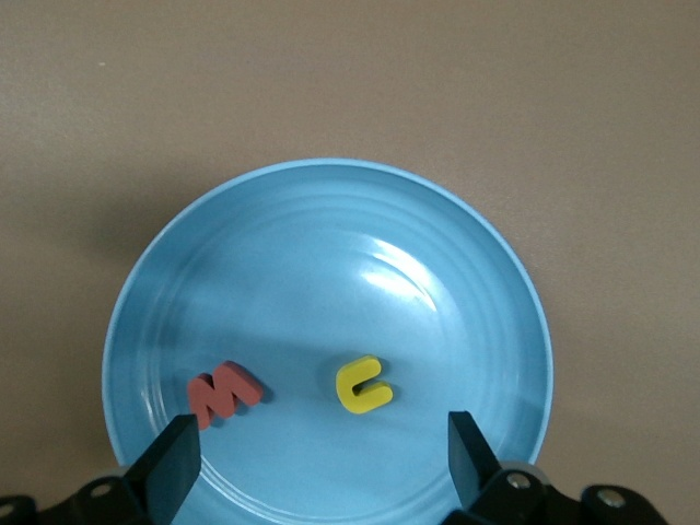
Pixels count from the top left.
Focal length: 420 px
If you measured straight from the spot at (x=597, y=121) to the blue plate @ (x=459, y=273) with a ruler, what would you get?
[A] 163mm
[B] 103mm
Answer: B
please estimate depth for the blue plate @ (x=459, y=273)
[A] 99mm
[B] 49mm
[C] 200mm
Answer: C
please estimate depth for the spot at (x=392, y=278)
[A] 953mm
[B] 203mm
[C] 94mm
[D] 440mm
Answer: B
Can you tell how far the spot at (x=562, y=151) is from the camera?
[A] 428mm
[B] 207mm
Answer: B
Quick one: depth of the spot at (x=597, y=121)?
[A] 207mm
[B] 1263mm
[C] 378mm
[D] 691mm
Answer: A
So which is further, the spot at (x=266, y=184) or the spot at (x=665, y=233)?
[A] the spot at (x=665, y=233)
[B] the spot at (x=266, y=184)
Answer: A
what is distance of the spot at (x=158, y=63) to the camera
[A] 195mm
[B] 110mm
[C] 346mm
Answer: A
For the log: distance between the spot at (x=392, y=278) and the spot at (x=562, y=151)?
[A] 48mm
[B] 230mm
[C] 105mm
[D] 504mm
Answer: C
